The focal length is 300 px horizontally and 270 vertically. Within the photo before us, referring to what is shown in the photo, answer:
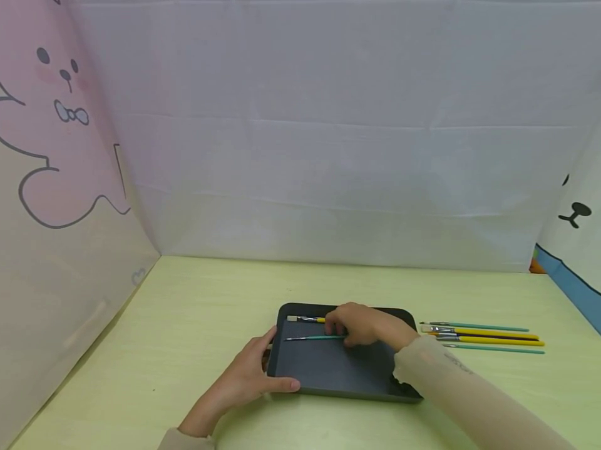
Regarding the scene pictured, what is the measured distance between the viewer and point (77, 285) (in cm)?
51.5

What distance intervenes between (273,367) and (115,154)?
0.617 metres

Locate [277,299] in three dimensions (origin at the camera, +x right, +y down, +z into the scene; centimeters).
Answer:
(-5.1, 18.5, 66.3)

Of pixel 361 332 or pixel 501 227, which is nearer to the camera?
pixel 361 332

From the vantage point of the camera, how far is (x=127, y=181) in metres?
0.708

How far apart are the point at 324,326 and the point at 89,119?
65.7 cm

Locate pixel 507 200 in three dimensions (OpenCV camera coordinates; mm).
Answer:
(428, -57, 631)

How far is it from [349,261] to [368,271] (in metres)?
0.058

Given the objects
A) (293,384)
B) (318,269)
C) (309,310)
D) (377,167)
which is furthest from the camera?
(318,269)

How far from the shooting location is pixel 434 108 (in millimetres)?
510

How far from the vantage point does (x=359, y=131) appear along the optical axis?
0.534 m

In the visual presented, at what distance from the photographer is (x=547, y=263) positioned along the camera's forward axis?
0.700 meters

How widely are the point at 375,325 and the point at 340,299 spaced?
198 mm

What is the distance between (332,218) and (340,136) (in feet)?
0.629

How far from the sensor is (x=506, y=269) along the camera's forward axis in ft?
2.382

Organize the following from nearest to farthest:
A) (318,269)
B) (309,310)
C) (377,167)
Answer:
1. (377,167)
2. (309,310)
3. (318,269)

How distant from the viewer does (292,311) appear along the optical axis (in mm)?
635

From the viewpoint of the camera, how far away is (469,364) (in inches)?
20.97

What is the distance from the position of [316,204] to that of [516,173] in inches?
15.67

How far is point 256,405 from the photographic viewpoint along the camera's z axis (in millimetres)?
478

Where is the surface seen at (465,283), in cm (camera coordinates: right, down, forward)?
(38.6, 15.1, 70.9)

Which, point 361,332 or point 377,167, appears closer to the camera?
point 361,332

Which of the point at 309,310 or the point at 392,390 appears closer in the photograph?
the point at 392,390
